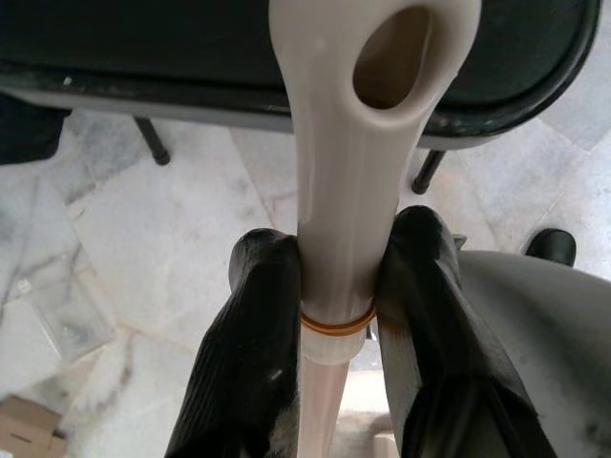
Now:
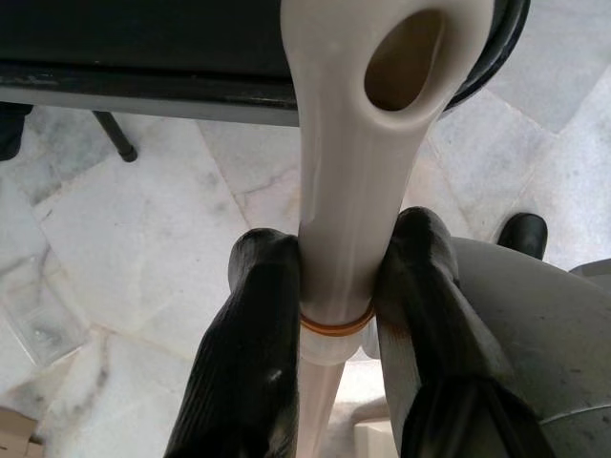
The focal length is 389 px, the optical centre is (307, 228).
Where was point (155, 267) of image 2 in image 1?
[182, 269]
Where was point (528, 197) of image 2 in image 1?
[557, 212]
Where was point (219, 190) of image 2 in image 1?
[248, 195]
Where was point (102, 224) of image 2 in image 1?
[133, 225]
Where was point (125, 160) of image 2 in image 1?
[158, 164]
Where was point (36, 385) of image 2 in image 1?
[61, 381]
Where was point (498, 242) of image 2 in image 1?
[525, 257]
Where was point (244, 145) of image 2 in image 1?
[275, 152]
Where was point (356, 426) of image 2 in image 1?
[376, 436]
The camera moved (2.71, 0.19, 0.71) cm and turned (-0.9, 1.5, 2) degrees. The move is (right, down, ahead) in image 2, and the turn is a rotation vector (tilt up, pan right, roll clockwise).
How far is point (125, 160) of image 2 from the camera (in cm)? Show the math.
In image 1: (158, 164)
Lens distortion: small
Without the rotation = (158, 164) rotated by (0.9, -1.5, -2) degrees = (144, 162)
Disparity in x = 144 − 125 = 19 px
Pixels from centre = 144 − 307 = -163 px
Depth = (focal length × move right − pixels from centre × move ahead) / disparity = (389 × 2.71 − (-163) × 0.71) / 19 = (1054.19 − (-115.73)) / 19 = 1169.92 / 19 = 61.6 cm
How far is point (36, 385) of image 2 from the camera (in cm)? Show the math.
In image 1: (61, 381)
Lens distortion: small
Without the rotation = (61, 381) rotated by (0.9, -1.5, -2) degrees = (54, 385)
Disparity in x = 54 − 36 = 18 px
Pixels from centre = 54 − 307 = -253 px
Depth = (focal length × move right − pixels from centre × move ahead) / disparity = (389 × 2.71 − (-253) × 0.71) / 18 = (1054.19 − (-179.63)) / 18 = 1233.82 / 18 = 68.5 cm
